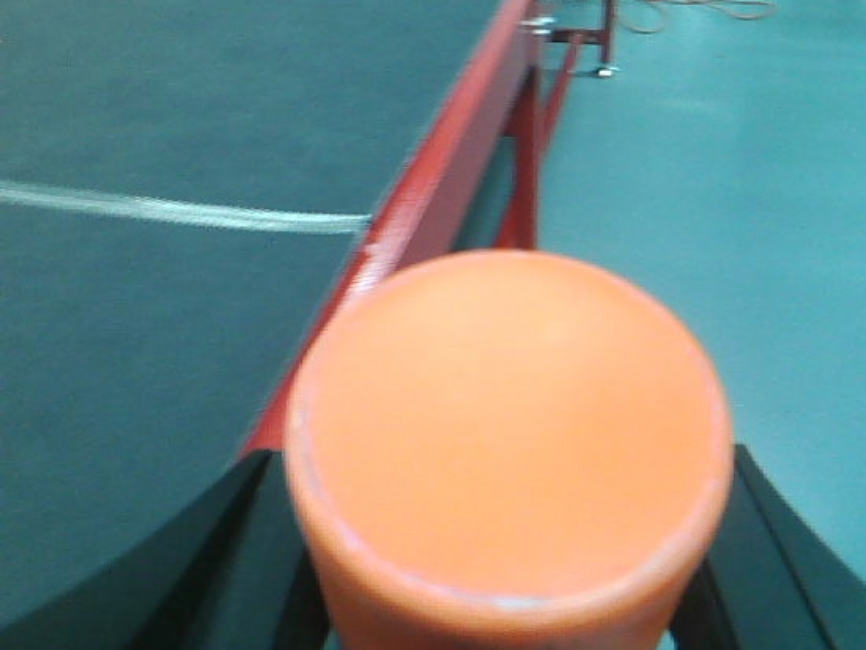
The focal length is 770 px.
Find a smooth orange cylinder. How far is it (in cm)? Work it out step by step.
Position in the image: (507, 422)
Edges: (285, 469), (731, 469)
Apparent span = 731 - 285 = 446 px
True span ~ 4.9 cm
Depth = focal length * true span / apparent span = 770 * 4.9 / 446 = 8.5 cm
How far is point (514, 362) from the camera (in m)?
0.09
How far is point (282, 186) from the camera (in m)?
0.77
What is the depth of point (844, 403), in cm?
141.0
